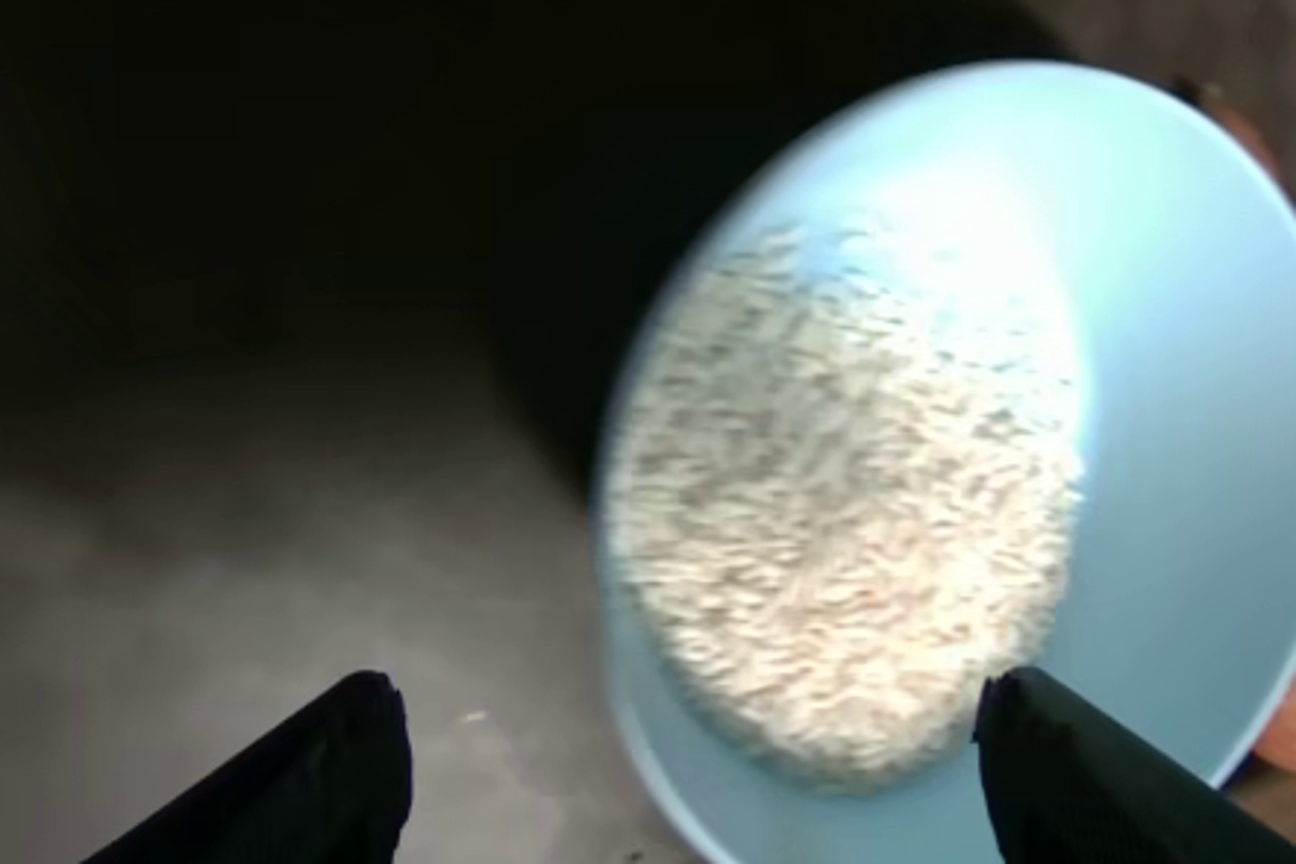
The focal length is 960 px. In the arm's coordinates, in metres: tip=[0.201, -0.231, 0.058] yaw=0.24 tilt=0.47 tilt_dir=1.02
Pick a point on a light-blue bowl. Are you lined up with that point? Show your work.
Light-blue bowl: pixel (1127, 195)
Spot straight below the gripper: (543, 543)
Error right in the picture ~ 0.081 m
Error up in the picture ~ 0.056 m
Picture right, in the arm's axes = (cos(yaw), sin(yaw)) = (cos(0.24), sin(0.24)) = (0.971, 0.238)
Picture up, in the arm's axes = (-sin(yaw), cos(yaw)) = (-0.238, 0.971)
Move = error right * picture right + error up * picture up = 0.081 * (0.971, 0.238) + 0.056 * (-0.238, 0.971) = (0.065, 0.074) m
New position = tip + move = (0.201, -0.231) + (0.065, 0.074) = (0.266, -0.157) m
Distance to move = sqrt(0.065**2 + 0.074**2) = 0.098 m
Lined up (within 0.02 m)? 0.098 >= 0.02, so no
